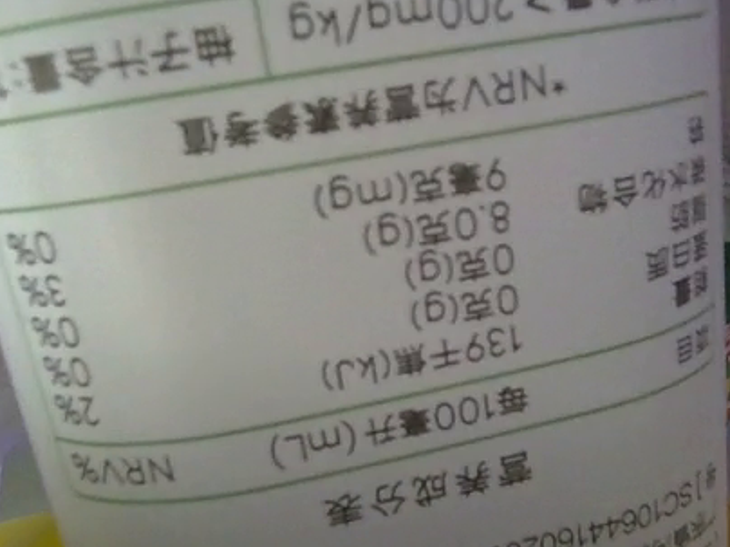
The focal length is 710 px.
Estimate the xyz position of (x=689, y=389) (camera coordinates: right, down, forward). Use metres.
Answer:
(0.033, 0.012, 0.070)

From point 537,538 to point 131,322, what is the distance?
4.4 centimetres

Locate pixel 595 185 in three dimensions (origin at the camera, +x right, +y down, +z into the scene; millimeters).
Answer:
(20, -8, 62)

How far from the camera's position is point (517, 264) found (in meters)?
0.063

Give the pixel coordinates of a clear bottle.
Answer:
[333,192]

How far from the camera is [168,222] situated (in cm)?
5.8

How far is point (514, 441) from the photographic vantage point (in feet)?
0.217

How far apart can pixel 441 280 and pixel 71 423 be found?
37 mm

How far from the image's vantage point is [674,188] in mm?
65

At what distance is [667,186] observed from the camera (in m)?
0.065

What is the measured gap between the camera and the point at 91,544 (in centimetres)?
7.0

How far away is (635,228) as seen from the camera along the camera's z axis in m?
0.064

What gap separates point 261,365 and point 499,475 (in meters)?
0.025

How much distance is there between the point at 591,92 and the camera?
0.060 meters
